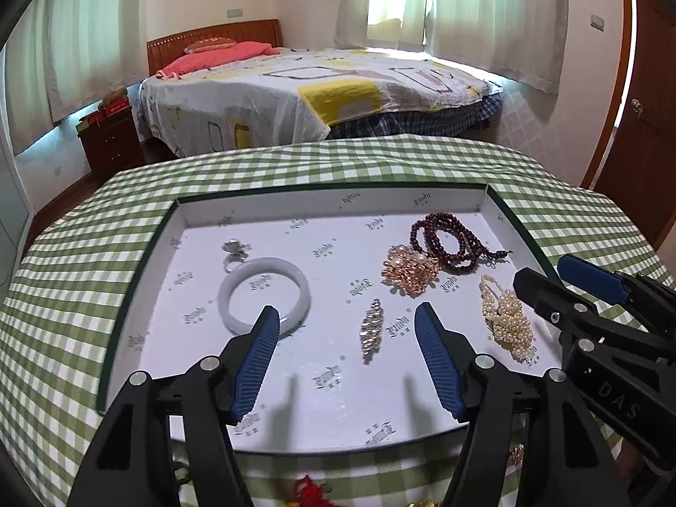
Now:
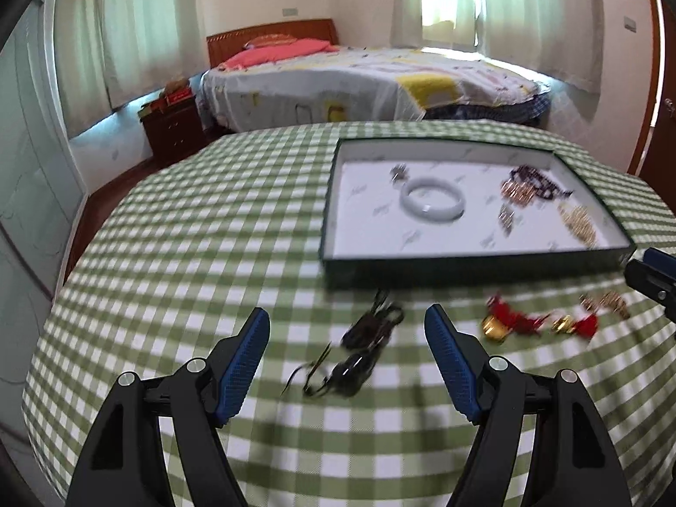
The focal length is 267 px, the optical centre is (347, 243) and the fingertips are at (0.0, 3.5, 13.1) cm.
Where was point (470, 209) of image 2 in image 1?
[315, 313]
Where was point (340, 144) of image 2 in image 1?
[176, 206]
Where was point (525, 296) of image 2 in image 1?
[366, 471]
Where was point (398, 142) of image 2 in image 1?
[247, 196]
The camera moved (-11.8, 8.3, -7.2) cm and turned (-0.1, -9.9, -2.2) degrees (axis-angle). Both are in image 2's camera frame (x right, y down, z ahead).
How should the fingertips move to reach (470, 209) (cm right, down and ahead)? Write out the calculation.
Match in image 1: (315, 313)
Lens distortion: too large to triangulate
Depth: about 25.8 cm
Right of the camera: about 12.8 cm
Down from the camera: about -3.6 cm
From the fingertips = (right, down, depth) - fingertips = (12.8, -3.6, 25.8) - (0.0, 3.5, 13.1) = (12.8, -7.1, 12.7) cm
Between the fingers? no
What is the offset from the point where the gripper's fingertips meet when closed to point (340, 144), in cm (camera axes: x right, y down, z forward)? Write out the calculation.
Match in image 1: (176, 206)
Lens distortion: too large to triangulate
Depth: about 32.3 cm
Right of the camera: about -1.0 cm
Down from the camera: about -12.6 cm
From the fingertips = (right, down, depth) - fingertips = (-1.0, -12.6, 32.3) - (0.0, 3.5, 13.1) = (-1.0, -16.1, 19.2) cm
Between the fingers? no
